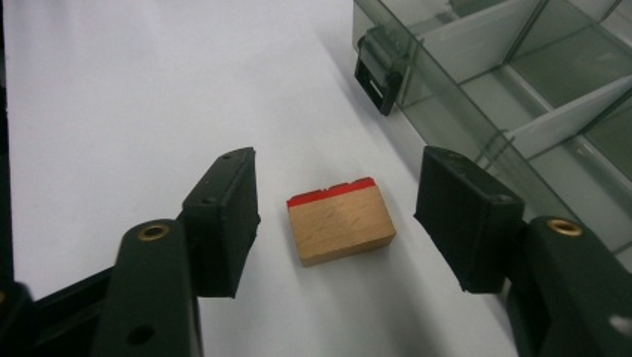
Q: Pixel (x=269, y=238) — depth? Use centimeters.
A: 13.0 cm.
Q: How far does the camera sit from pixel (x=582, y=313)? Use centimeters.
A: 4.7 cm.
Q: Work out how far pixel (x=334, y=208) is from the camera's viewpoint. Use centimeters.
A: 11.9 cm.
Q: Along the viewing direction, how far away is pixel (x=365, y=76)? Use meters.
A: 0.151 m.
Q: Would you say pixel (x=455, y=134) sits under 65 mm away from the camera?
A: No.
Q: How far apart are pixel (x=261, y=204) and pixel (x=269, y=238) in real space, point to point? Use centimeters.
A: 1.5 cm.
